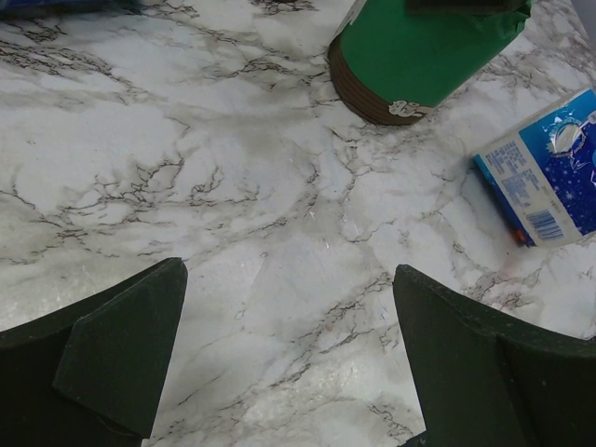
> Please report the distance between the lens and the surface at (360, 24).
[A] 20.0 cm [B] 28.1 cm
[B] 28.1 cm
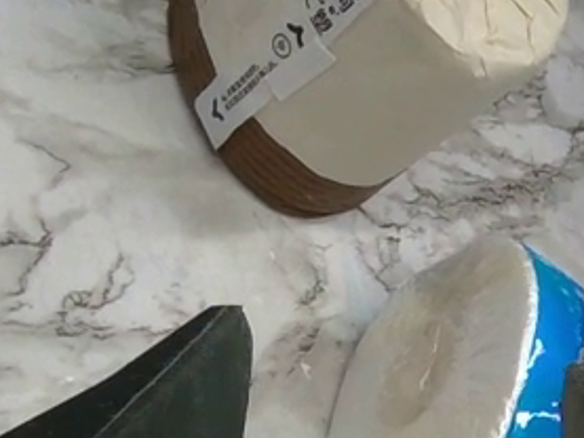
> Please report the distance between the lens and the surface at (435, 24).
[A] 6.2 cm [B] 3.1 cm [C] 24.6 cm [D] 12.3 cm
[C] 24.6 cm
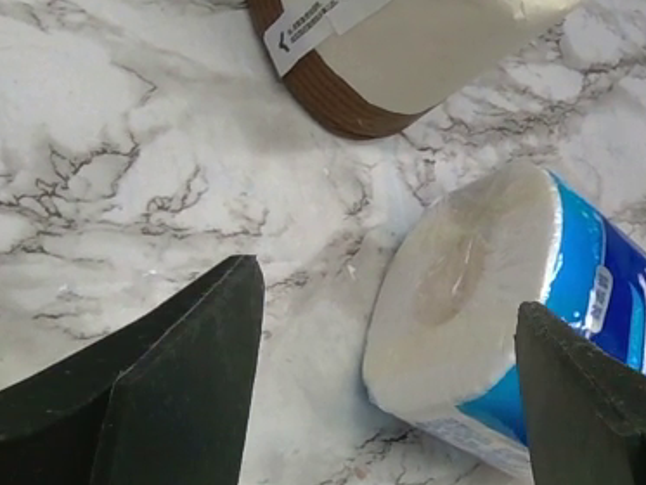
> Please report the distance between the lens and the surface at (146, 482).
[A] 31.0 cm [B] 16.4 cm [C] 8.7 cm
[C] 8.7 cm
